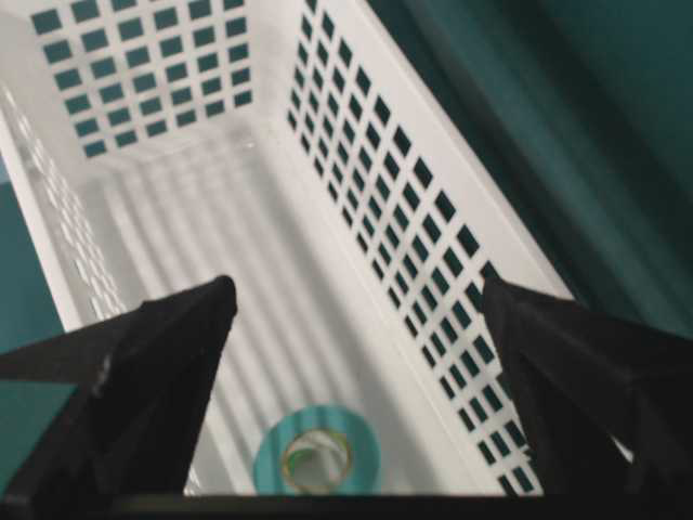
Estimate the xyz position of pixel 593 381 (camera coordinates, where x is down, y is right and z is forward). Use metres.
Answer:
(0.016, 0.035, 0.098)

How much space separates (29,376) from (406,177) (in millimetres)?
198

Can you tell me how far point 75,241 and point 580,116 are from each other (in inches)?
9.45

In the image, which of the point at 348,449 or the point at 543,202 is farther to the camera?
the point at 543,202

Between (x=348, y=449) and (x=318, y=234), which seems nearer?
(x=348, y=449)

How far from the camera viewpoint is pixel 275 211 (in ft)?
1.190

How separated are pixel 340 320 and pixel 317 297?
0.016 metres

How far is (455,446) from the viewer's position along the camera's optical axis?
0.318m

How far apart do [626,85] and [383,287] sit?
147 millimetres

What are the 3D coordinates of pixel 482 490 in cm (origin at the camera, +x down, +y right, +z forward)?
(9.7, 6.1, 30.9)

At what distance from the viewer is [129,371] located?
0.098 meters

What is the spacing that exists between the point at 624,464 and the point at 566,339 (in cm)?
2.7

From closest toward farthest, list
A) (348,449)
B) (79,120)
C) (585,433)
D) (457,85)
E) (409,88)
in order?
(585,433) < (409,88) < (348,449) < (79,120) < (457,85)

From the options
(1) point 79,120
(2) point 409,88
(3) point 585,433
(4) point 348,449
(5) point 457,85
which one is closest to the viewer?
(3) point 585,433

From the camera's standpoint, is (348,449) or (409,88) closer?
(409,88)

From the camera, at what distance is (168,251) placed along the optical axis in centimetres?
34.6

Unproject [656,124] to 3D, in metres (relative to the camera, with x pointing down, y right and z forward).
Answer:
(-0.066, 0.143, 0.319)

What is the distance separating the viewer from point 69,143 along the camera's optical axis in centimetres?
32.4

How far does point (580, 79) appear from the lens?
0.344 meters

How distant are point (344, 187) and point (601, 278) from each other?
0.436 ft

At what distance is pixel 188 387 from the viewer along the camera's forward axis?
0.131 metres

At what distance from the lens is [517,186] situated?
37.2 cm

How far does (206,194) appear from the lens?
363mm
